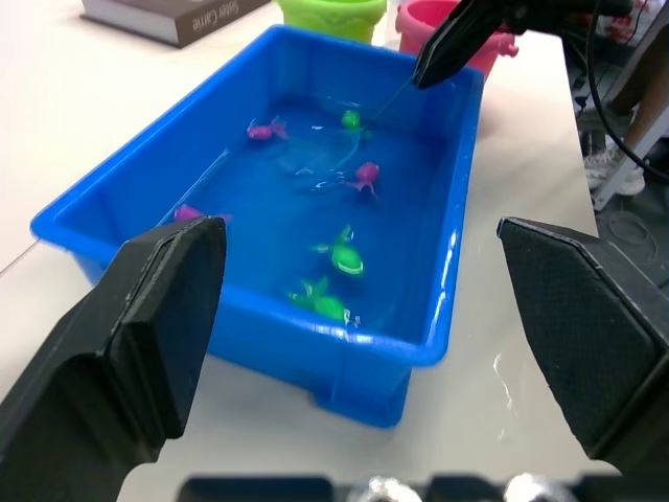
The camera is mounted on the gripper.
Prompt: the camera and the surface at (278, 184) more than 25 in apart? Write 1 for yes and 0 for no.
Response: 0

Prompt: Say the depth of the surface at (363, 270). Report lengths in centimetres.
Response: 25.7 cm

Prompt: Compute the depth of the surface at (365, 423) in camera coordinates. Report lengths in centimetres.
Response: 20.7 cm

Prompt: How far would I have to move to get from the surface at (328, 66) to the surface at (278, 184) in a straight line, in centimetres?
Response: 12.2 cm

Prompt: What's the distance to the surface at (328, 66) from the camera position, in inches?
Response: 13.9 in

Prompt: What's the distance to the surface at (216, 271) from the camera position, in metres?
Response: 0.091 m

